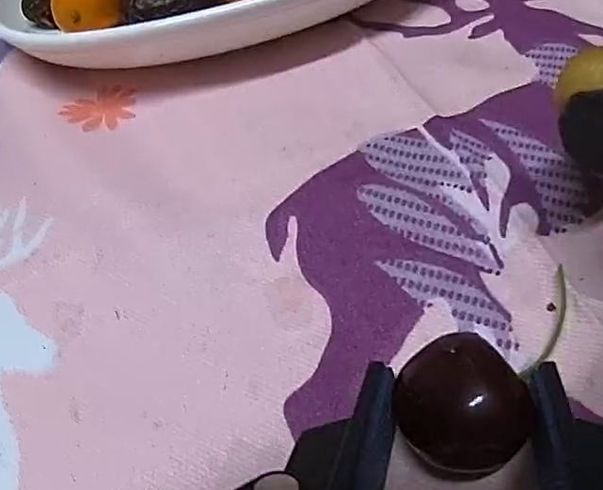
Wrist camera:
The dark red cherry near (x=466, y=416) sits 9.9 cm from the camera.
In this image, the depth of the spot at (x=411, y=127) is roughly 17.9 cm.
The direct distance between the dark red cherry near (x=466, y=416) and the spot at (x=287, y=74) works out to 14.6 cm.
